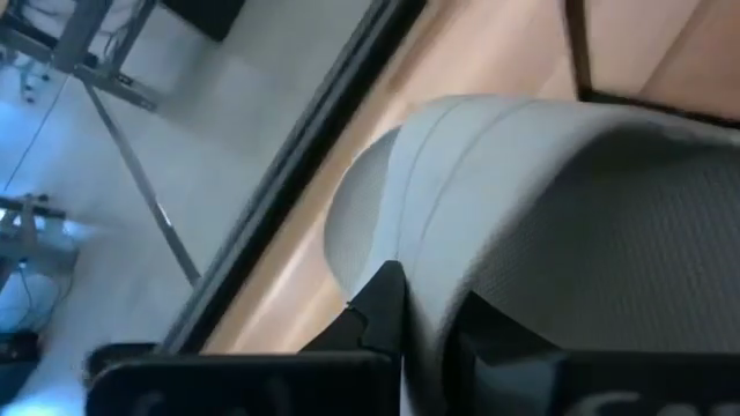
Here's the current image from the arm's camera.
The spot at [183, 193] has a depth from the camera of 203.2 cm.
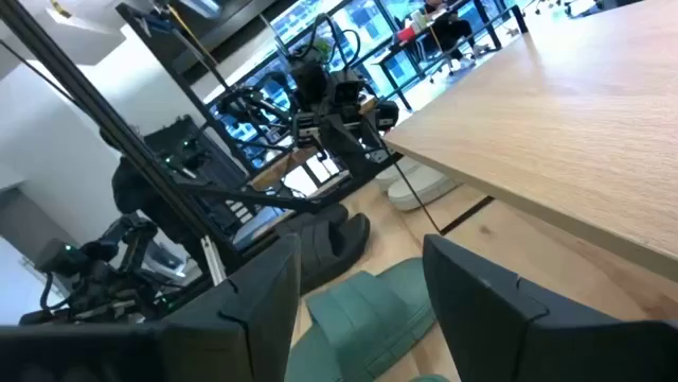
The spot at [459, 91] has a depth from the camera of 31.5 cm.
